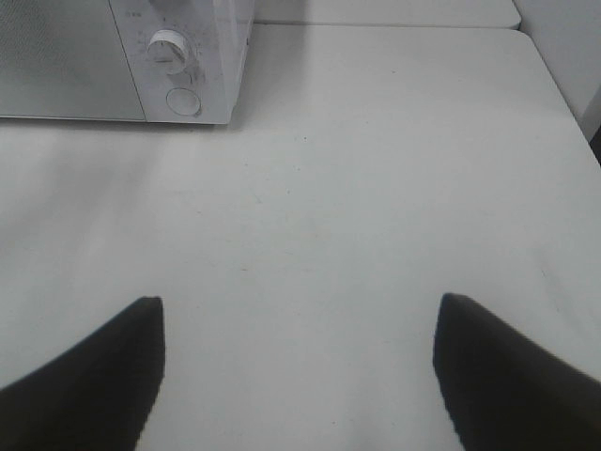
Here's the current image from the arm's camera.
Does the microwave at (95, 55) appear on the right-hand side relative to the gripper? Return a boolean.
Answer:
False
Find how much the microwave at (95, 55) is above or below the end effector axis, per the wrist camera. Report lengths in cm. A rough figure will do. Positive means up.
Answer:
5
